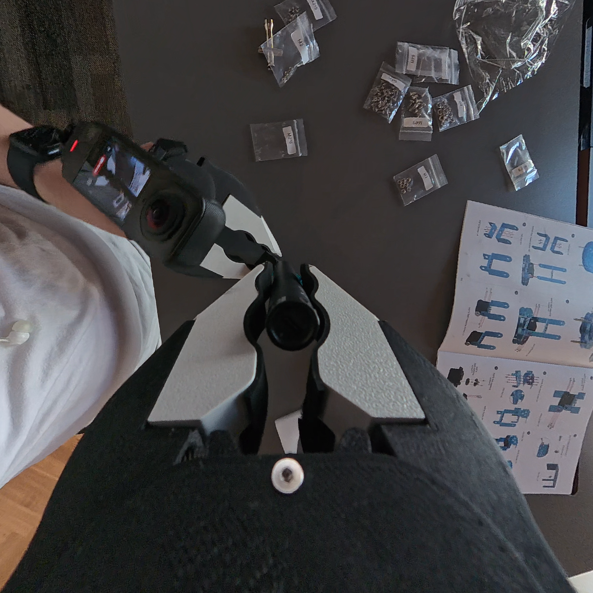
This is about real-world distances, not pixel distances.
point column 540, row 374 / point column 139, row 178 distance - 54.9 cm.
shallower of point column 168, row 156 and point column 447, row 265 - Point column 168, row 156.
range to point column 139, row 178 - 14.1 cm.
